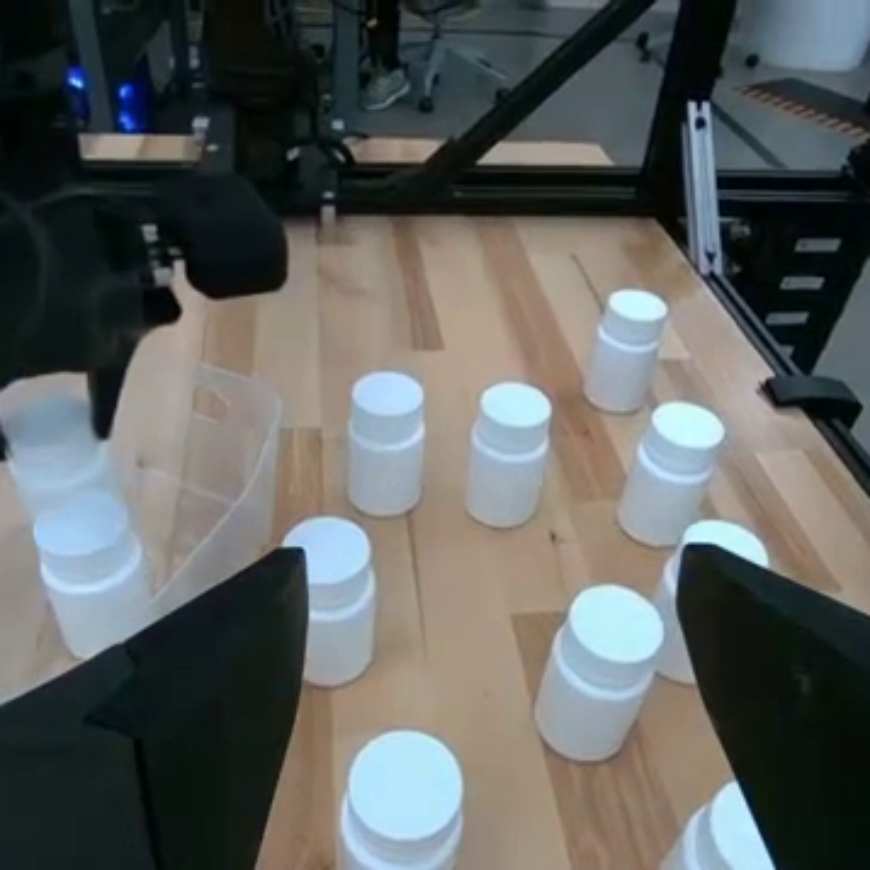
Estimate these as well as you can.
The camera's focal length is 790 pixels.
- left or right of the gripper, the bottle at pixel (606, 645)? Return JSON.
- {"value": "right"}
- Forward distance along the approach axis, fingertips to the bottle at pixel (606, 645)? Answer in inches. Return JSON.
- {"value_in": 5.9}
